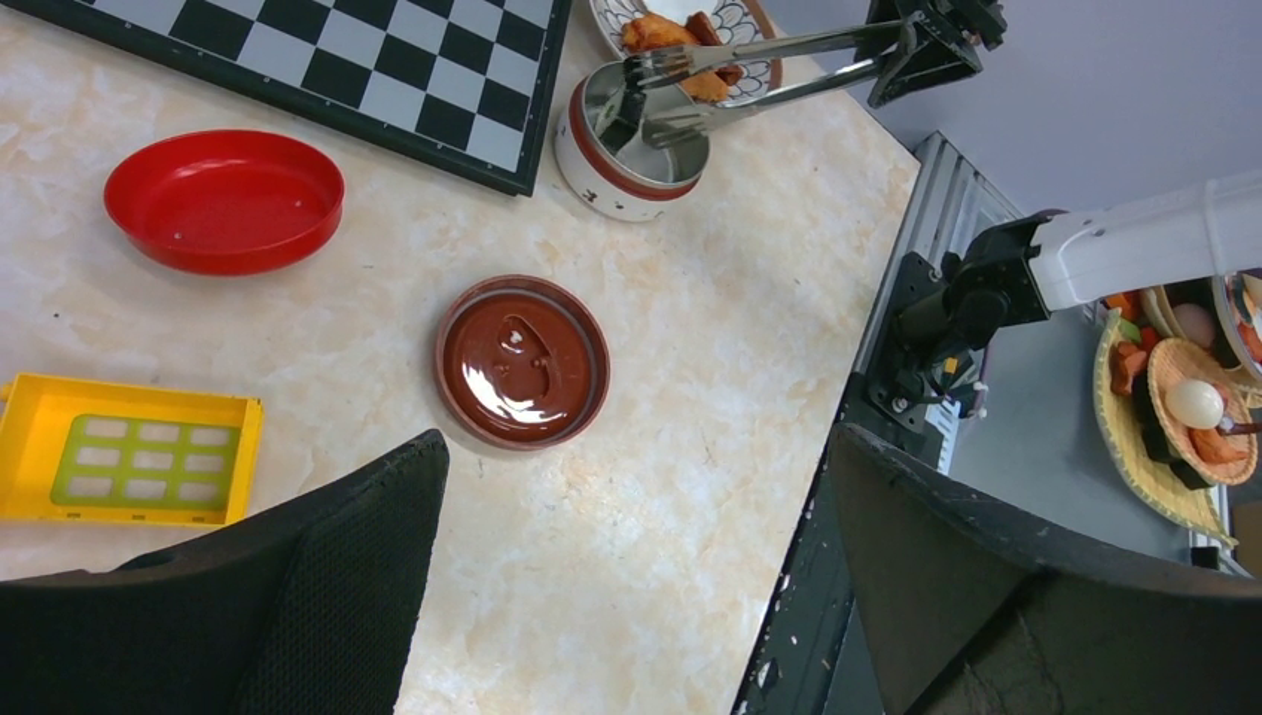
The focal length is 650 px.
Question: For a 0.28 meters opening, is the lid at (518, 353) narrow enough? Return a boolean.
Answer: True

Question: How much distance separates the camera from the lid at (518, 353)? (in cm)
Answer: 42.8 centimeters

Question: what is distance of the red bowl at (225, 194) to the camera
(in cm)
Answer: 37.0 centimeters

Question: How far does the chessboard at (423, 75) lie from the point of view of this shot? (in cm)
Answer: 44.5 centimeters

